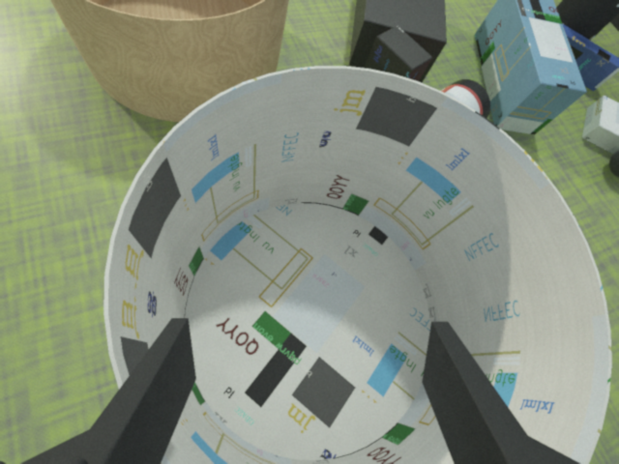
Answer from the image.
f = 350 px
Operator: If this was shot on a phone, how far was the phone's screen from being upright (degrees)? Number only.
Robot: 65
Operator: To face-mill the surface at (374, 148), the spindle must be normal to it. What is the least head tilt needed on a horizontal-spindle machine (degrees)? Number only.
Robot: 2
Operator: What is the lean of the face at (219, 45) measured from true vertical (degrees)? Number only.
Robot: 1
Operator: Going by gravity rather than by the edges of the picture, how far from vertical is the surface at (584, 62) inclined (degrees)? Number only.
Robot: 0
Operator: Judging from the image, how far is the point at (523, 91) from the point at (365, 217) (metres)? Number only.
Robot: 0.23
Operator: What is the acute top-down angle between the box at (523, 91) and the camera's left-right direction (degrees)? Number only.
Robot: 88
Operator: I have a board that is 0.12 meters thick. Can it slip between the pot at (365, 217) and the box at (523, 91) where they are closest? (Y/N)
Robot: Y
